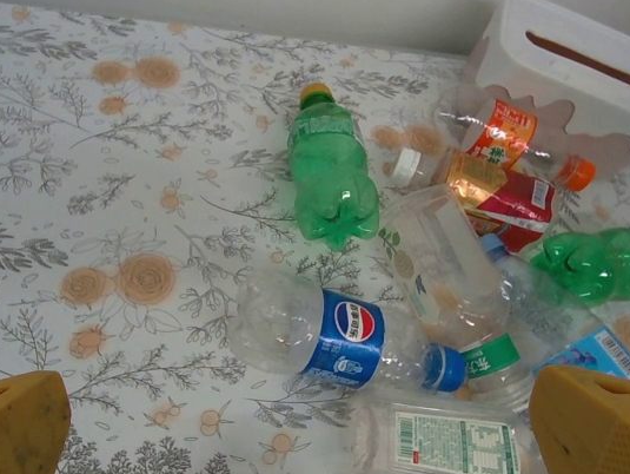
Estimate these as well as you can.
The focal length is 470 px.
pixel (455, 127) camera depth - 18 in
camera-to-Pepsi bottle seen at (330, 338) distance - 11 in
nearer item, pixel (446, 462) vs the green bottle seen at (330, 166) - Pixel (446, 462)
pixel (601, 344) or pixel (455, 20) farther away - Pixel (455, 20)
